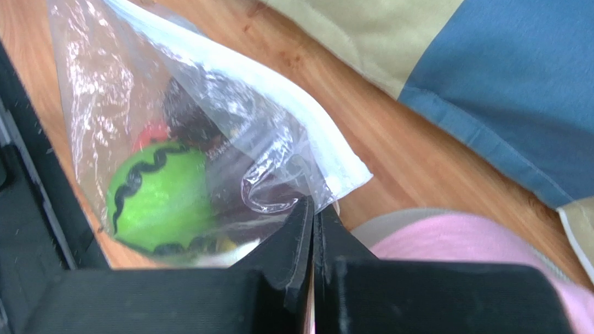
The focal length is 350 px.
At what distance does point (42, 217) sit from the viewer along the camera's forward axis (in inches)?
14.86

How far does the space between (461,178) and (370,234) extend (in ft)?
0.348

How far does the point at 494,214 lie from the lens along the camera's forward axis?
31.4 cm

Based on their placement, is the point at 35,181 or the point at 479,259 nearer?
the point at 479,259

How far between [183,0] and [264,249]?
1.475 feet

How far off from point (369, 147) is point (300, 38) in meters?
0.157

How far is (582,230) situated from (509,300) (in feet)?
1.000

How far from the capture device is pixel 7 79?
454mm

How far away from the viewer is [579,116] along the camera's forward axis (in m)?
0.210

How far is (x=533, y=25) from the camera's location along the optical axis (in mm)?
217

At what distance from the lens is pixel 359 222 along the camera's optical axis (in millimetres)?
330

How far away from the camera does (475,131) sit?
278 millimetres

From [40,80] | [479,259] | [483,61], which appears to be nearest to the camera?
[479,259]

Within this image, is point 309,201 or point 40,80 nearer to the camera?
point 309,201

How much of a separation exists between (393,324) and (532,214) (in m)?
0.347

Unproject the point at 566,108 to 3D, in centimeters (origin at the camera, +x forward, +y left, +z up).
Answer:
(21.3, -17.0, 3.7)

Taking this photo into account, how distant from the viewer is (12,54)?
1.510ft

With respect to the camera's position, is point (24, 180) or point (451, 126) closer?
point (451, 126)

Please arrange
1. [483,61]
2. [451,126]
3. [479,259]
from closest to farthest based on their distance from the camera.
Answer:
[479,259], [483,61], [451,126]

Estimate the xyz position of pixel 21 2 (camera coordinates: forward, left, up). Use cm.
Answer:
(48.9, 37.1, 22.2)

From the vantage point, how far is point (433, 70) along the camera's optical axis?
26.9 centimetres

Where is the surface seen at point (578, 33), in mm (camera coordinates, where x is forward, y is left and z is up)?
(207, -173, 82)
